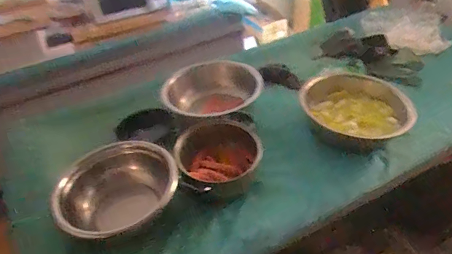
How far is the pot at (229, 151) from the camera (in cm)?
106.9
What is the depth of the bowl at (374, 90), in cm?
121.9
